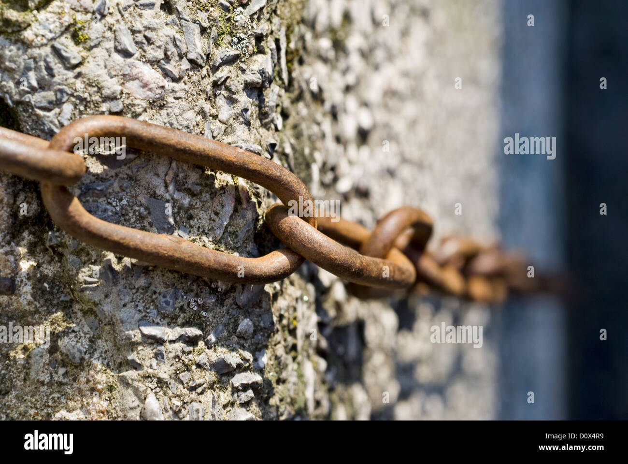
The rusted metal link at (339, 253) is less than 10 cm from camera, true? no
Please tell me the depth of the spot at pixel (75, 299) as seen from the camera. 13.4 cm
Ranking the spot at pixel (301, 20) and the spot at pixel (281, 220) by distance from the camera, which comes out farther? the spot at pixel (301, 20)
From the camera, how far is the spot at pixel (138, 357)? 13.3 cm
The spot at pixel (301, 20) to the rusted metal link at (339, 253), how far? 5.9 cm
